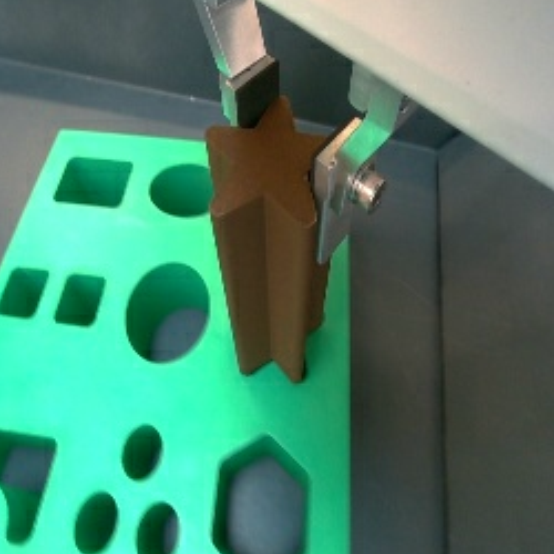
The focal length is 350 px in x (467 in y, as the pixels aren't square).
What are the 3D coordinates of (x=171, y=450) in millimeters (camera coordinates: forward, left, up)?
(179, 55, -69)

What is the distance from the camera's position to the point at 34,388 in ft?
0.622

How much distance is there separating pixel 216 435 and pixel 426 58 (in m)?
0.162

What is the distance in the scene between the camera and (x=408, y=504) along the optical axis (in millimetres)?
220

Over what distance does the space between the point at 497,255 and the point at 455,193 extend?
0.066 meters

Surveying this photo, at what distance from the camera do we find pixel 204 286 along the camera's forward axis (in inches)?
8.76

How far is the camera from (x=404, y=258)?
0.291 metres

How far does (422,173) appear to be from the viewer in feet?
1.077

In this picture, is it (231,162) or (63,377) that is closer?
(231,162)

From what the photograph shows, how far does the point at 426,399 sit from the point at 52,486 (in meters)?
0.233

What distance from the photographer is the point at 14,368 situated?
0.634 feet

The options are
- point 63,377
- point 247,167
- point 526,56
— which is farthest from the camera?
point 63,377

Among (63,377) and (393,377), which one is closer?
(63,377)

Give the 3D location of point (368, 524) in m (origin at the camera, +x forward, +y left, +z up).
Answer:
(0.215, -0.057, -0.115)

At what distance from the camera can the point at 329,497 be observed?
173 millimetres

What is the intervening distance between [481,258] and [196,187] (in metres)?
0.219

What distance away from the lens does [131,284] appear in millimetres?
217

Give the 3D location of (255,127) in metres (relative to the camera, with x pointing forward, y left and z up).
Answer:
(0.132, 0.008, 0.043)

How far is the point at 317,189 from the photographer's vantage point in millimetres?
108

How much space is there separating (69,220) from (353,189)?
0.695ft

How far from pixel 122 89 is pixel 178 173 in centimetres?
16.0

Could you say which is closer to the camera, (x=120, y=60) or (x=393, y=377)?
(x=393, y=377)

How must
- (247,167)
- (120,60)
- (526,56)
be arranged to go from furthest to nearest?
(120,60) > (247,167) > (526,56)
